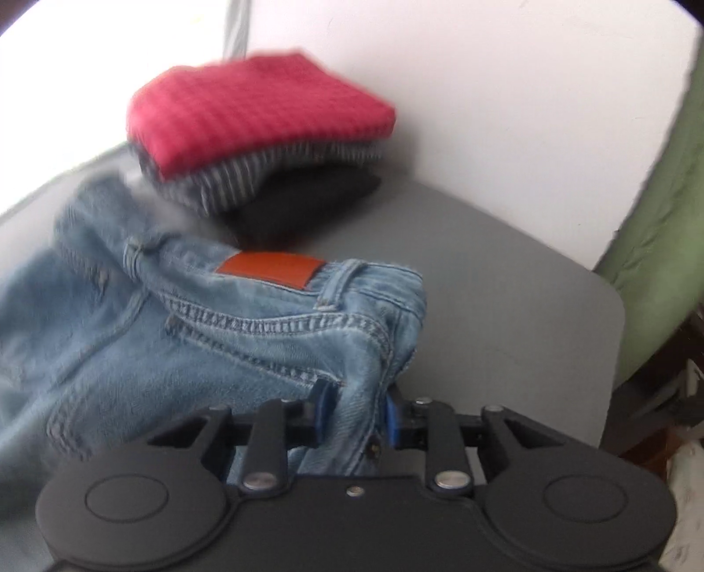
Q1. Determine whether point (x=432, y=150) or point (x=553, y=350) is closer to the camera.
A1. point (x=553, y=350)

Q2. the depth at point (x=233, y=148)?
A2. About 20.9 cm.

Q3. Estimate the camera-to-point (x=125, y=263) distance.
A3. Point (x=125, y=263) sits about 18.2 cm away.

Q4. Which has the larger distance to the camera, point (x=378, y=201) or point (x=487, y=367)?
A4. Probably point (x=378, y=201).

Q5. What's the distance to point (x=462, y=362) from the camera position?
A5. That's 24.3 cm.

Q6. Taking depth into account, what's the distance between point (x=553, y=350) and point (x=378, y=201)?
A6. It's about 26.3 cm.

